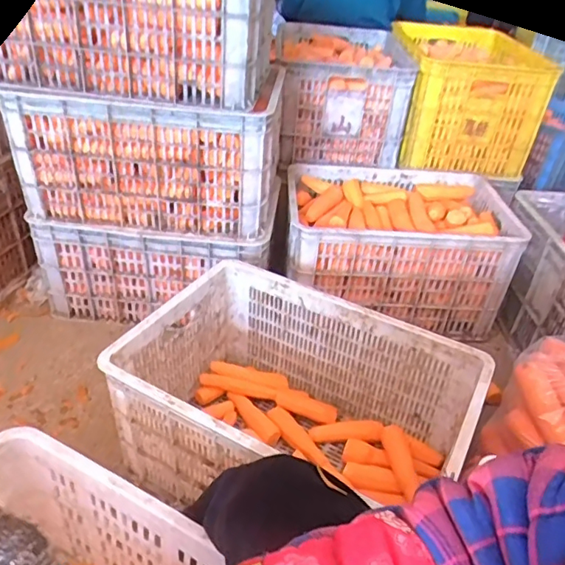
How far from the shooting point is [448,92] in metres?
1.33

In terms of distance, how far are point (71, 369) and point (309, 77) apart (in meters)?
0.87

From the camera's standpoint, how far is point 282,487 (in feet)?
1.57

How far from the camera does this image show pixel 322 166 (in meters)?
1.38

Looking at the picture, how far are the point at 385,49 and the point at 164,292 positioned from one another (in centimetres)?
97.7

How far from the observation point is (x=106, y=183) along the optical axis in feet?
3.42

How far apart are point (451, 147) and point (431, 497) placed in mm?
1272

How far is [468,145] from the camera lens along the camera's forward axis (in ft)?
4.59

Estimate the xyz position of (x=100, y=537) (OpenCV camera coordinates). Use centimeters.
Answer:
(-24.9, 34.8, 71.7)

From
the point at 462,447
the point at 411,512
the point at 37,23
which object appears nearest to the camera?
the point at 411,512

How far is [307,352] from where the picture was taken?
104.0cm

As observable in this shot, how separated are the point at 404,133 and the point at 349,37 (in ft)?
1.49

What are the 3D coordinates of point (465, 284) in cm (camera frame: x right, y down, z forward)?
(41.7, 0.4, 119.2)

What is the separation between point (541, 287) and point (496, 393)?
0.831ft

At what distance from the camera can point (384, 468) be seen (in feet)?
3.03

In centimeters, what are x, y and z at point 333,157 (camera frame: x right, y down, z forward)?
(13.5, -33.3, 139.7)

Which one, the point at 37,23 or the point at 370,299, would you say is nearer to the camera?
the point at 37,23

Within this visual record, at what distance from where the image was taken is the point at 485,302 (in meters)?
1.24

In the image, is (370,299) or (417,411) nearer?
(417,411)

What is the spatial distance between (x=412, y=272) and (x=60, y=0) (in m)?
0.85

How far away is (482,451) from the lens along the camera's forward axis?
994 mm

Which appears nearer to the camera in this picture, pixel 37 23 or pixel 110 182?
pixel 37 23

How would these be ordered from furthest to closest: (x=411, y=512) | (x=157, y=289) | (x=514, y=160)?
(x=514, y=160)
(x=157, y=289)
(x=411, y=512)
